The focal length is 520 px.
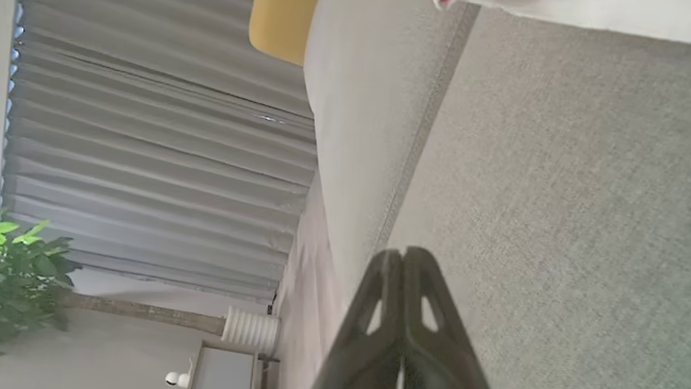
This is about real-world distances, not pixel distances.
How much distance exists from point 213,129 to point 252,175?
41.5 centimetres

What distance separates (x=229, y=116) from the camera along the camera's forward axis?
367.7 cm

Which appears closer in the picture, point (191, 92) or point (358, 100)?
point (358, 100)

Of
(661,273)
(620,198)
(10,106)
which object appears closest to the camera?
(661,273)

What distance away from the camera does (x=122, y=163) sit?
12.347ft

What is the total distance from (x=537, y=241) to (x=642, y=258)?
0.181 ft

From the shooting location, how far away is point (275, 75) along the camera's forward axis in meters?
3.596

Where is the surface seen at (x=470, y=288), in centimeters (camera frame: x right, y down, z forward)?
(6.1, 4.6, 24.9)

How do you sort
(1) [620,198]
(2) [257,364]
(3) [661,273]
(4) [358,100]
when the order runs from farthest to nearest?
(2) [257,364] > (4) [358,100] > (1) [620,198] > (3) [661,273]

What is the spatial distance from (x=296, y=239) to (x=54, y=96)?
1807 millimetres

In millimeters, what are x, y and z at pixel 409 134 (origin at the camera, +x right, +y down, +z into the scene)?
(74, -68, 597)

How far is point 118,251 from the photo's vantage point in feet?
13.160

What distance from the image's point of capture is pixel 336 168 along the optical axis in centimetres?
84.3

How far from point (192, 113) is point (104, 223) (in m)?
1.066

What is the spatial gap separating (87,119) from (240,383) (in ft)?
6.645

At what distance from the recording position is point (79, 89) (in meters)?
3.561

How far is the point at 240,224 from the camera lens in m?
3.985

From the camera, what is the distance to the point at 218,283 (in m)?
4.149

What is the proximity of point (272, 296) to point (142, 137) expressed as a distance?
1500mm

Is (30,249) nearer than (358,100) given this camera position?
No

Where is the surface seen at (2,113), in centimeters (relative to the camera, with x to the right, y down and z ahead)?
(-215.6, -50.9, 353.2)

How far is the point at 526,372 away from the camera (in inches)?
7.51
